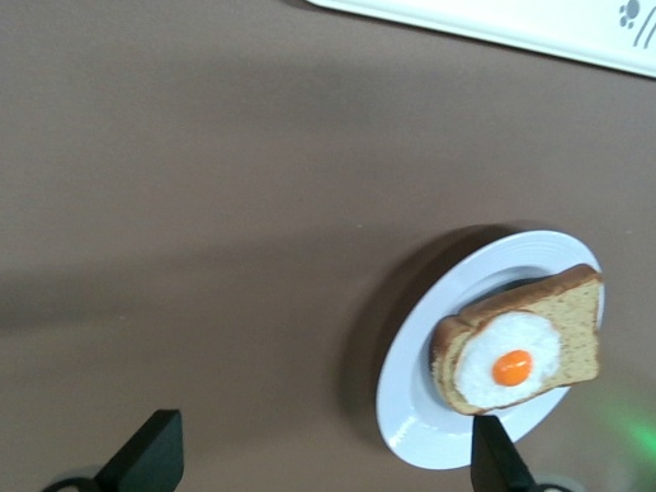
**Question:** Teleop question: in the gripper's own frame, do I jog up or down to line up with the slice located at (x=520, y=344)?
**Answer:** To aim directly at the slice located at (x=520, y=344), the end effector must shift, in its own frame, down.

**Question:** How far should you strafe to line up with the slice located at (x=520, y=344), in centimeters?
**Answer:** Approximately 13.4cm right.

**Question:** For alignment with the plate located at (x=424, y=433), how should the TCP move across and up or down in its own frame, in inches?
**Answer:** It's 2.4in right and 3.9in down in the gripper's frame.

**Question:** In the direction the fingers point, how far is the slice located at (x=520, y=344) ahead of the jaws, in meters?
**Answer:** Roughly 0.210m ahead of the tips.

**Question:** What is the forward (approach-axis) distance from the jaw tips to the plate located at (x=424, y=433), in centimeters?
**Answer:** About 22.1cm, forward only.

